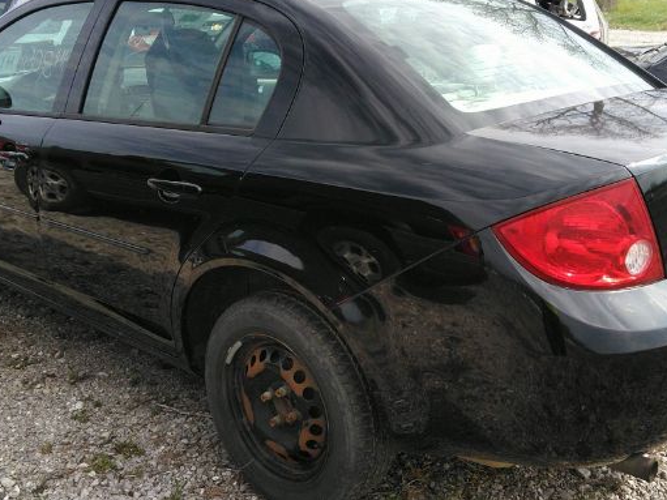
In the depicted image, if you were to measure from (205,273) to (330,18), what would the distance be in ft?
2.92

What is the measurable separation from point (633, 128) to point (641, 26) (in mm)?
23858

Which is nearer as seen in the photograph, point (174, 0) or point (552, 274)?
point (552, 274)

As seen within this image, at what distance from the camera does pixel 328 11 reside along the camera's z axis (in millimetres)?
2343

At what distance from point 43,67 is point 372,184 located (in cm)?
186

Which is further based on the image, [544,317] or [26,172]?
[26,172]

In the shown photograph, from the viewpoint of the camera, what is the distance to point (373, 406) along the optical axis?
2.15m

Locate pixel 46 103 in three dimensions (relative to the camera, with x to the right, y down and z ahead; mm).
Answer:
(-1145, -585, 3050)

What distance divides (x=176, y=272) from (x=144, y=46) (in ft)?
2.81

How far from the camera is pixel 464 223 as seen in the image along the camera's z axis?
72.7 inches

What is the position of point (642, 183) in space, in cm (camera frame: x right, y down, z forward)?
(75, -16, 183)

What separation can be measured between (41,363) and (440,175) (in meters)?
2.32

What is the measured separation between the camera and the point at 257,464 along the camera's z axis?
2.51 m

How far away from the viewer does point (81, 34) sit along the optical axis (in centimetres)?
297

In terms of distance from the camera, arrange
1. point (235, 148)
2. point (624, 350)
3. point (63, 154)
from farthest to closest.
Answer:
1. point (63, 154)
2. point (235, 148)
3. point (624, 350)

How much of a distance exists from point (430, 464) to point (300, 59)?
1.45 metres

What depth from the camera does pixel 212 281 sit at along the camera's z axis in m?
2.50

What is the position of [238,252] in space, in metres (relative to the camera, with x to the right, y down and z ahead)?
(-0.28, 0.01, 2.29)

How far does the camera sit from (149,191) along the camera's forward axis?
2551mm

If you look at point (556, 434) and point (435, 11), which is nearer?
point (556, 434)

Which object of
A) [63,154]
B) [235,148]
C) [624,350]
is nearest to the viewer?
[624,350]

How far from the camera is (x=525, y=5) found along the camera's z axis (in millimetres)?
3135

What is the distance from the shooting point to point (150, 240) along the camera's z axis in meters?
2.60
